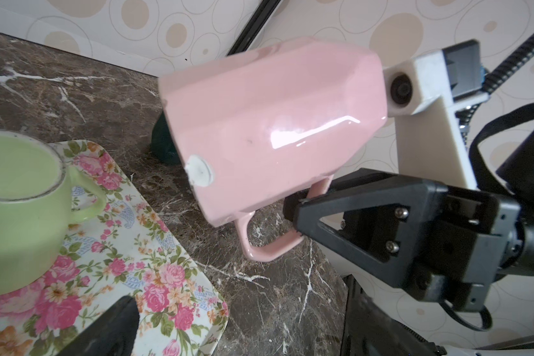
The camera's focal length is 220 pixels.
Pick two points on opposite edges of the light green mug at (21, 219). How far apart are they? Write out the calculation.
Actual span: about 11.7 cm
Opposite edges: (21, 134), (21, 287)
Span in the image = 287 - 134 = 153 px
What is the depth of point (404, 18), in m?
0.495
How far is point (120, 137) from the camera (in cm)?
35.5
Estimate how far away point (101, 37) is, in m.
0.443
